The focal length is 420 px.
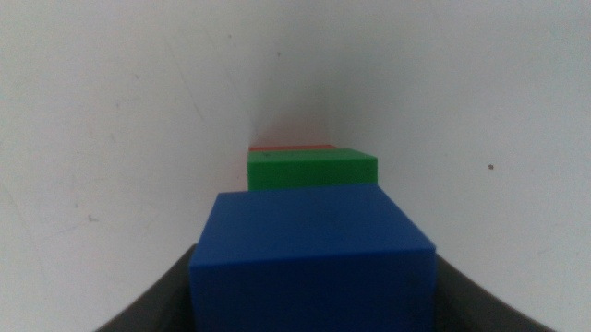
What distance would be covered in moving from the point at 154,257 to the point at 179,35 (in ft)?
0.437

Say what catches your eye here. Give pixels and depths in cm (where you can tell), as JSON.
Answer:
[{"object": "blue cube", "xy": [312, 254], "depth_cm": 9.8}, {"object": "green cube", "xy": [312, 170], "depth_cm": 15.9}, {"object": "red cube", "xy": [291, 148]}]

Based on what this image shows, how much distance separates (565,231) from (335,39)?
0.197 m

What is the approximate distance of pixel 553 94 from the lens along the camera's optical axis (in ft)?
0.872

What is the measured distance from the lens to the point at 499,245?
27.4 cm

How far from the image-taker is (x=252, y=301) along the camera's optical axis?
9.3 cm

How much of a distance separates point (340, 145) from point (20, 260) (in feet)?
0.667

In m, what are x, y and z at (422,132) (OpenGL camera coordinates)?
(0.079, 0.021, -0.261)

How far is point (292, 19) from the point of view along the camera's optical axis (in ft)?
0.805

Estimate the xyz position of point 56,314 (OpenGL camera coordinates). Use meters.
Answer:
(-0.145, -0.091, -0.256)

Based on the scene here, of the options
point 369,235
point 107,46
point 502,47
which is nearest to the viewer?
point 369,235

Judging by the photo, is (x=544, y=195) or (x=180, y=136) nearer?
(x=180, y=136)

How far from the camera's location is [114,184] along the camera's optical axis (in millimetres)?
248

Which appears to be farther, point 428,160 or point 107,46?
point 428,160

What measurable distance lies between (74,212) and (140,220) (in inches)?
1.51

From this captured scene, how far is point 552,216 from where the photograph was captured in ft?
0.901

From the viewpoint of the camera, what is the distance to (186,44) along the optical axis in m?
0.240

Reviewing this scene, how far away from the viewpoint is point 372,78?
25.4 centimetres
